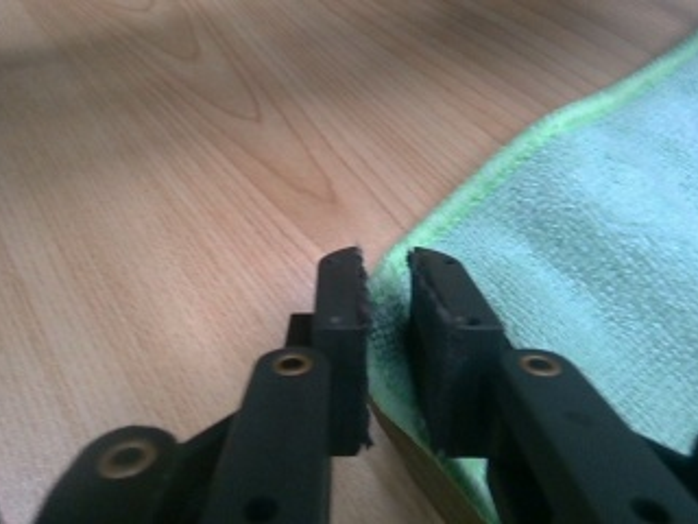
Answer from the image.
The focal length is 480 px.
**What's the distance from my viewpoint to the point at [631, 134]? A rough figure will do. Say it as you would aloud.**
fifteen centimetres

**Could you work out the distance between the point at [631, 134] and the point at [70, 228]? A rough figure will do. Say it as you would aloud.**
seventeen centimetres

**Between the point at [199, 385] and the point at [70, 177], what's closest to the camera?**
the point at [199, 385]

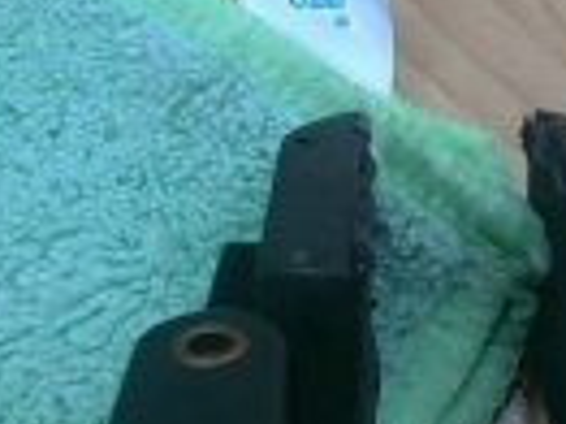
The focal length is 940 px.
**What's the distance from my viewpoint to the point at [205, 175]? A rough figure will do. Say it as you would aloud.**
ten centimetres

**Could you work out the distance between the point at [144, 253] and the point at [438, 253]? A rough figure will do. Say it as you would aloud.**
three centimetres

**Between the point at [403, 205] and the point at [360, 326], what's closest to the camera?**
the point at [360, 326]

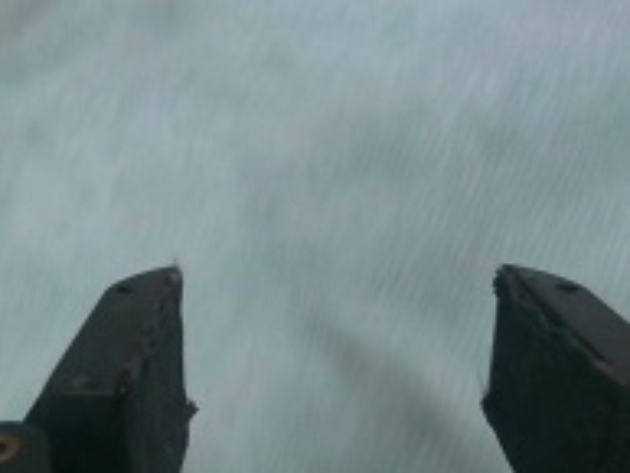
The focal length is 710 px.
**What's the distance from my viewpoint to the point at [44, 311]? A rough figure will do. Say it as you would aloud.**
fifteen centimetres

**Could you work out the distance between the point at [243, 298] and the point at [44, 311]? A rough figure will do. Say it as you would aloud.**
five centimetres

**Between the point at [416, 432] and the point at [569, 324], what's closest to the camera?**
the point at [569, 324]

